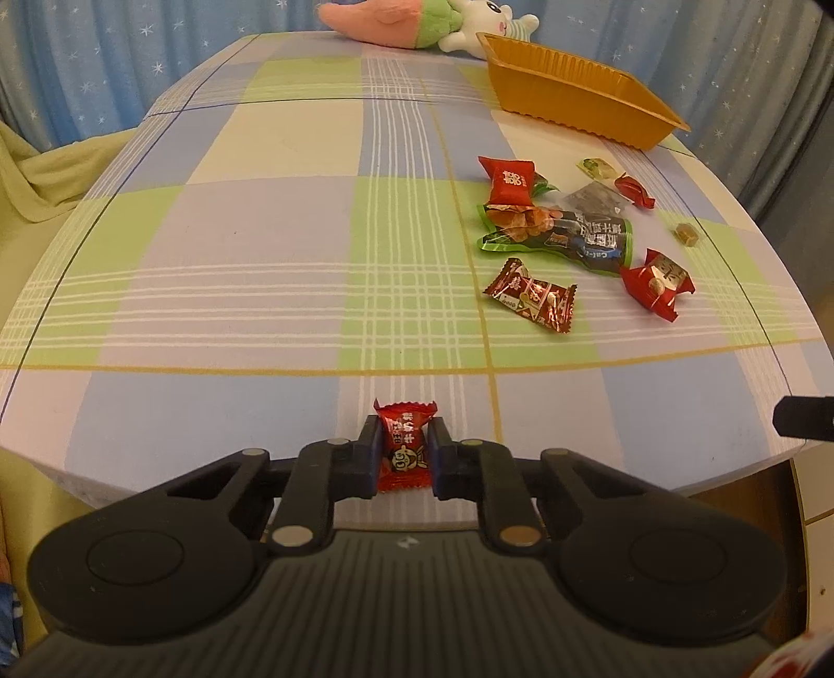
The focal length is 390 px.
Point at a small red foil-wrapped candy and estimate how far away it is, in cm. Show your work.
Position in the image: (405, 448)
Edge pixels: (405, 401), (405, 488)
Size in pixels = 488 − 401 = 87 px
Physical size ≈ 3.6 cm
Depth = focal length × physical size / size in pixels = 390 × 3.6 / 87 = 16.1 cm
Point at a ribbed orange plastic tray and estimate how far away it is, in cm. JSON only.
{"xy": [573, 99], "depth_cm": 36.4}
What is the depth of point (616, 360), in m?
0.215
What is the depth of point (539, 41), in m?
0.693
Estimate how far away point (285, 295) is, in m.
0.216
